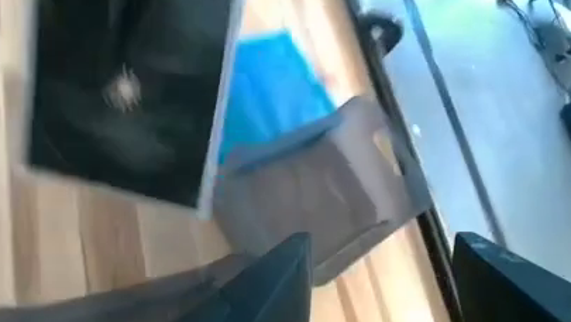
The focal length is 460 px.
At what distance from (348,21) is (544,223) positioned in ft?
6.375

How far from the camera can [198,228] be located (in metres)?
0.423

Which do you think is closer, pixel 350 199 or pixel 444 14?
pixel 350 199

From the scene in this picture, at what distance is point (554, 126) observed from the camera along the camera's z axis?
2563mm

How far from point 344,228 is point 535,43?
2983 mm

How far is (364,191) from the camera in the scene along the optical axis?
0.528 m

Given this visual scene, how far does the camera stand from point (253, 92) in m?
0.509

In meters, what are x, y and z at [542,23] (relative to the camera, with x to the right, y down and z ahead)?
(1.716, -0.925, 2.881)

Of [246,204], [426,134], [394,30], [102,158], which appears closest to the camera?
[102,158]

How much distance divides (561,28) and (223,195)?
10.023 ft

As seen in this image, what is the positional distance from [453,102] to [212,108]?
211.8 cm

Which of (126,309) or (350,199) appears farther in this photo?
(350,199)

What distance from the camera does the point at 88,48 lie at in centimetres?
26.4

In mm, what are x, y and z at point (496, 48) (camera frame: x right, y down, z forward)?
(1270, -677, 2623)

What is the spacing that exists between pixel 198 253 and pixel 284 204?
0.103 m

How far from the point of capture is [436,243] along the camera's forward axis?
525 mm

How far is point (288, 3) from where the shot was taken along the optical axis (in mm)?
613

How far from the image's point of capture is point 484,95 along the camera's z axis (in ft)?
7.694

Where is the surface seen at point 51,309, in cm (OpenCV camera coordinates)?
(-16.7, 10.7, 34.8)

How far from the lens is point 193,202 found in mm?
280

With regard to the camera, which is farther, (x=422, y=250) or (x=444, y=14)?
(x=444, y=14)

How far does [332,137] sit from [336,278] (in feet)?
0.549

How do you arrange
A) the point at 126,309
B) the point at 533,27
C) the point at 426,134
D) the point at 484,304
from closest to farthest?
the point at 484,304 < the point at 126,309 < the point at 426,134 < the point at 533,27
